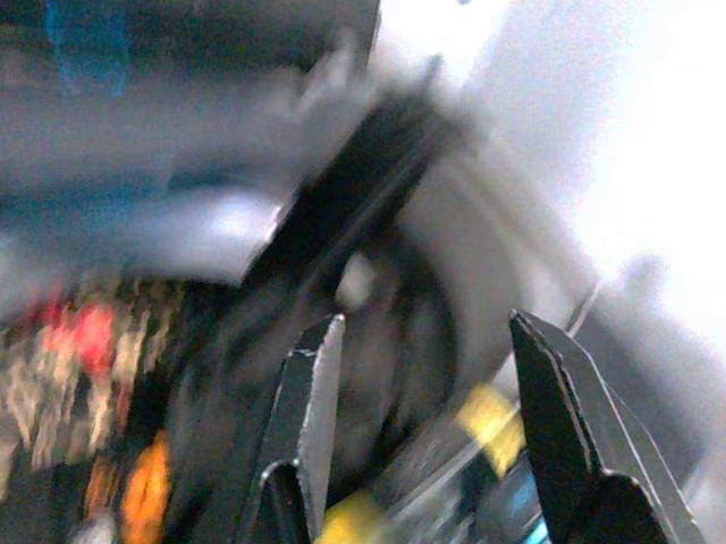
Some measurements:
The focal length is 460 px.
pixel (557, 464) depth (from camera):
3.0in.
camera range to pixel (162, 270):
18.0in.
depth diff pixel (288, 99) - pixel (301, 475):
11.6in.
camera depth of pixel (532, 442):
3.5in.
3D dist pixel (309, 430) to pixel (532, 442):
1.8in.
